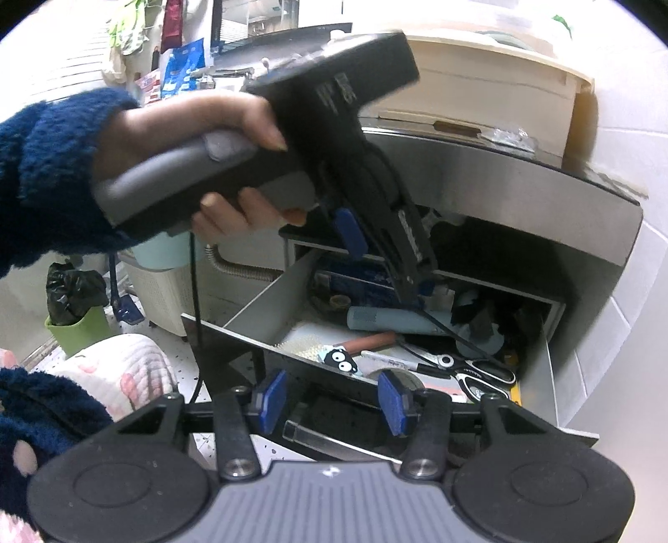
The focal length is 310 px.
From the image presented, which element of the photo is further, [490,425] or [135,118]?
[135,118]

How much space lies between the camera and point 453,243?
491 millimetres

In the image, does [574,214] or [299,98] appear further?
[574,214]

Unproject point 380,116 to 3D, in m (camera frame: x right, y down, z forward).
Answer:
(0.069, -0.283, 0.447)

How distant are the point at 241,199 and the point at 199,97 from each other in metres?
0.06

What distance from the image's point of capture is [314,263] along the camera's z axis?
1.782ft

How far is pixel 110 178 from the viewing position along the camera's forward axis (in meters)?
0.11

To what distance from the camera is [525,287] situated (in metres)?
0.40

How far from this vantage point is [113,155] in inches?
4.20

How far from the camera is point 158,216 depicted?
12.6 cm

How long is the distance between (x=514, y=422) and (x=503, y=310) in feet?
1.43

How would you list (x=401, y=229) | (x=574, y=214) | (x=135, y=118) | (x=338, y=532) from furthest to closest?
(x=574, y=214), (x=401, y=229), (x=135, y=118), (x=338, y=532)

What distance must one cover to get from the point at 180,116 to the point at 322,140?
2.70 inches

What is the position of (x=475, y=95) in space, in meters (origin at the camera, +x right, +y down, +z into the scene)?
(0.212, -0.303, 0.377)

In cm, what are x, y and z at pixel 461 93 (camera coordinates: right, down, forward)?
(19.1, -30.6, 38.3)

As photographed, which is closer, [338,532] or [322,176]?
[338,532]

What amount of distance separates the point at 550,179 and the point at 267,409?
325 mm

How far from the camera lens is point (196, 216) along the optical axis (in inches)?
5.51

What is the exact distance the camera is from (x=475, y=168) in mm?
270

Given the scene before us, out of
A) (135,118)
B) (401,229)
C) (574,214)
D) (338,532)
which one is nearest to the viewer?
(338,532)

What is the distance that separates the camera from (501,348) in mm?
459

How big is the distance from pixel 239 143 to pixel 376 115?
16.14 inches

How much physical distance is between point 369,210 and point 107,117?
145 mm
